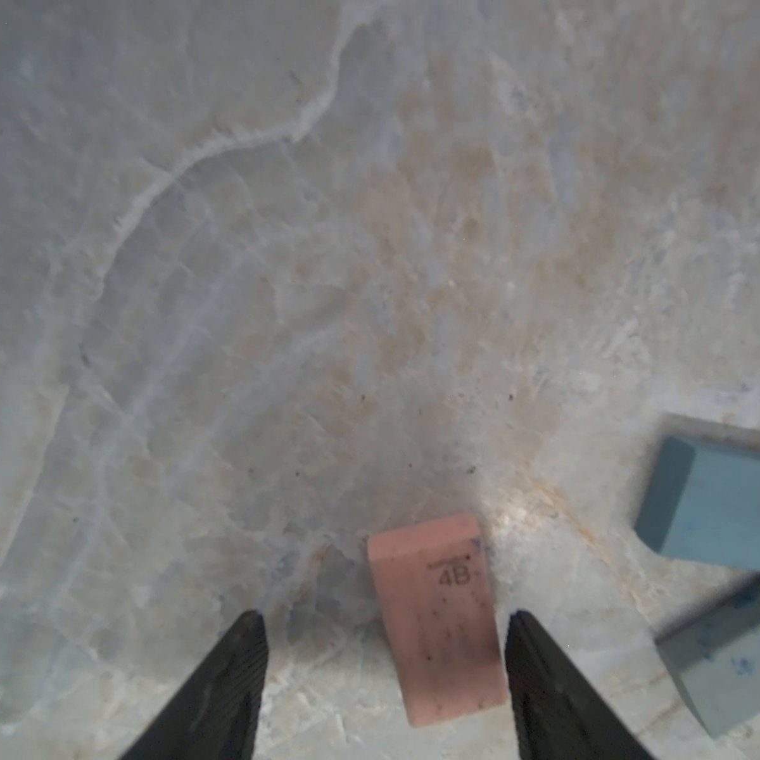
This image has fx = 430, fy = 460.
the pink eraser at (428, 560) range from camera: 3.6 inches
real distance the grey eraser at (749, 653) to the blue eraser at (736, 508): 1.5 inches
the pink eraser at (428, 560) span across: 1.0 inches
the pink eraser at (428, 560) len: 1.8 inches
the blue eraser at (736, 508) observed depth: 3.7 inches
